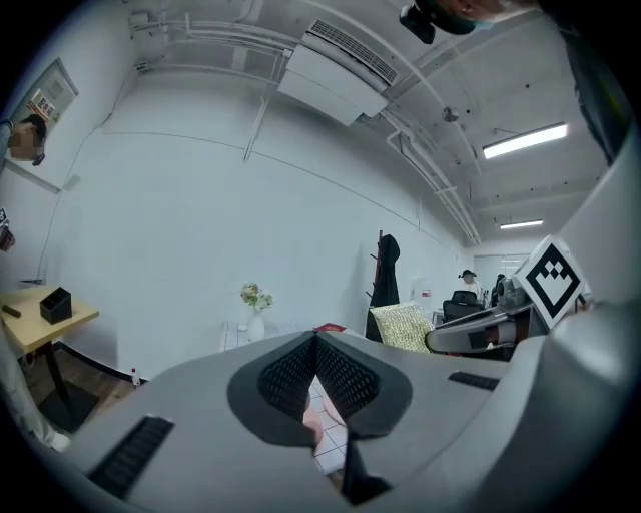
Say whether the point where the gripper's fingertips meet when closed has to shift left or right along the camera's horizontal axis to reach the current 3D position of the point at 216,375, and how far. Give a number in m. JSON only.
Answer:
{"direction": "left", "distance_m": 0.053}

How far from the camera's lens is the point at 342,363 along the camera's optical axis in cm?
7.4

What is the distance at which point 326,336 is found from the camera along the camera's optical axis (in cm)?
9.7

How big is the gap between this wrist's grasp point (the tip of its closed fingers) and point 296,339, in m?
0.027

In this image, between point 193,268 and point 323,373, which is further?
point 193,268

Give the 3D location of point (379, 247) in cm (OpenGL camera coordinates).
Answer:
(62.2, 9.3, -144.9)

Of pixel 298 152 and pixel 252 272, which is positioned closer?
pixel 252 272

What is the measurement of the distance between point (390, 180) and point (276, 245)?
1.856 m

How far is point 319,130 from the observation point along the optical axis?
1404 millimetres

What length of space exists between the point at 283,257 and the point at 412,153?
6.667 feet

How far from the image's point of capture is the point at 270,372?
62 mm

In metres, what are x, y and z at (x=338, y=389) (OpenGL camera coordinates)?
(0.013, -0.082, -0.075)

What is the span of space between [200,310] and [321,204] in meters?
1.319

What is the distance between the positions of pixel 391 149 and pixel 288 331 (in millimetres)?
2840

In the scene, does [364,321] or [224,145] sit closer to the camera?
[224,145]

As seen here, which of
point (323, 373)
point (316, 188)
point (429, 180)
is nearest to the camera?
point (323, 373)

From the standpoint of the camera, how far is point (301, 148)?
130.0 cm

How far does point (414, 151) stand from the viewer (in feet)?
4.936

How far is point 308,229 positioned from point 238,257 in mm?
619

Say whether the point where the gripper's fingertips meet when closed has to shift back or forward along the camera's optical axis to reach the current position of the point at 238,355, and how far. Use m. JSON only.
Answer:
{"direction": "back", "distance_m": 0.042}

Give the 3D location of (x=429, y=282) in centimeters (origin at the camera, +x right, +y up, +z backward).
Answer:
(165.0, -36.6, -191.4)

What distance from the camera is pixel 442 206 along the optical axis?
114.42 inches

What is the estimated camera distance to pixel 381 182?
1.812 metres

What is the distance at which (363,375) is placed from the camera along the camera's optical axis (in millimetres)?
60

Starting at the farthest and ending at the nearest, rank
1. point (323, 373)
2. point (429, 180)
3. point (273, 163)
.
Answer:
point (429, 180), point (273, 163), point (323, 373)

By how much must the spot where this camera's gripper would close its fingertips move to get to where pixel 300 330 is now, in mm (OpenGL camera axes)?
(-129, -496, -959)

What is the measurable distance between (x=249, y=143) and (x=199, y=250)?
38.29 inches
